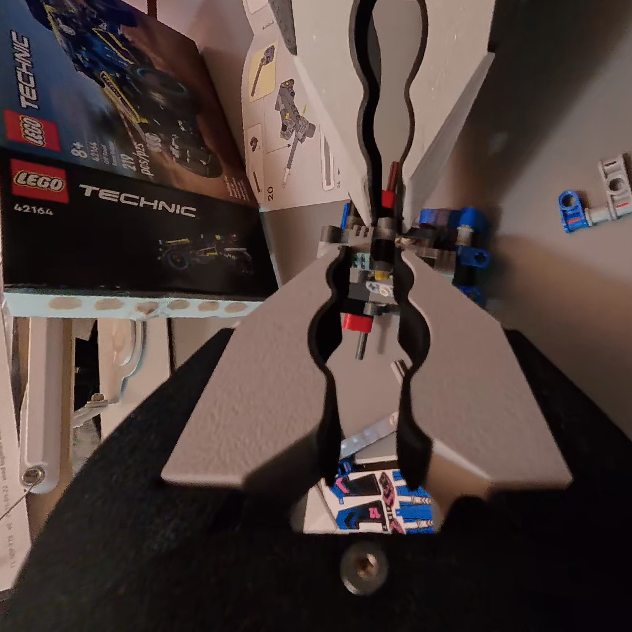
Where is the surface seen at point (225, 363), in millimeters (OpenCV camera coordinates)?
(-18, 10, 90)

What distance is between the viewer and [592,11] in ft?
0.45

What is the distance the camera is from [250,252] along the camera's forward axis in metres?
0.27

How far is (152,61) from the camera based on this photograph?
0.29m

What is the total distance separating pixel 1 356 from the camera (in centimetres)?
28.9

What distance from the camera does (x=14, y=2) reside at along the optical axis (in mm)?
243

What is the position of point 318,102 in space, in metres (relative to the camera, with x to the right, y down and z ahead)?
(0.002, -0.072, 0.131)

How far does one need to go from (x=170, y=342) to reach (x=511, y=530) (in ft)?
1.20

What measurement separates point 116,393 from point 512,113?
0.44m

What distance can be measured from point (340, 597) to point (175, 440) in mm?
39

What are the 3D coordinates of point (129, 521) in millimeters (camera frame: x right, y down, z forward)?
(-26, 30, 64)

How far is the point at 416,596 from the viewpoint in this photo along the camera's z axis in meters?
0.05

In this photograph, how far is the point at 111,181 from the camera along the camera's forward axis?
221 mm

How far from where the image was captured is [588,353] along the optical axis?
0.466 feet

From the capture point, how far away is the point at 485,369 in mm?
82
